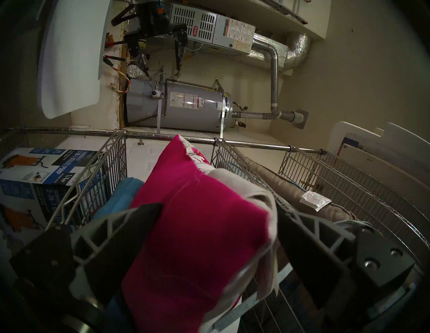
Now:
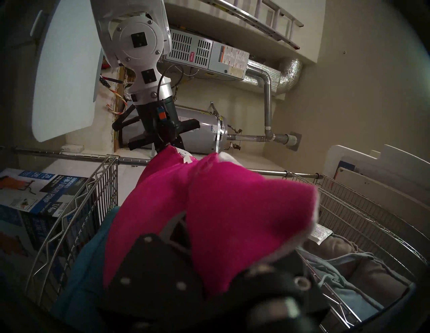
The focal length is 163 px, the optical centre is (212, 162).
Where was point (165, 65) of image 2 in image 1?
[167, 40]
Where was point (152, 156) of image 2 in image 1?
[158, 132]
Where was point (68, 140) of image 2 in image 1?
[74, 121]
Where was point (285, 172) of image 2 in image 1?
[289, 147]
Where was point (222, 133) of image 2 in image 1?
[227, 110]
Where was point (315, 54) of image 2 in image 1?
[323, 29]
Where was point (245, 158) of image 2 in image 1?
[250, 136]
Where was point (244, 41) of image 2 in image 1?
[250, 14]
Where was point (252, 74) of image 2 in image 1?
[258, 48]
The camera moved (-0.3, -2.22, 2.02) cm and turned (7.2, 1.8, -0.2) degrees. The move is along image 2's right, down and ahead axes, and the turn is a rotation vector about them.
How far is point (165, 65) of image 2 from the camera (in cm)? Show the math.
Match in image 1: (167, 40)
Lens distortion: too large to triangulate
Depth ≈ 189.1 cm
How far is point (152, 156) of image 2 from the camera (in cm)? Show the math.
Match in image 1: (158, 132)
Lens distortion: small
Without the rotation = (158, 132) rotated by (-7.2, -1.8, 0.2) degrees = (153, 152)
Parallax in y = 152 - 156 = -4 px, too small to triangulate
Depth ≈ 200.2 cm
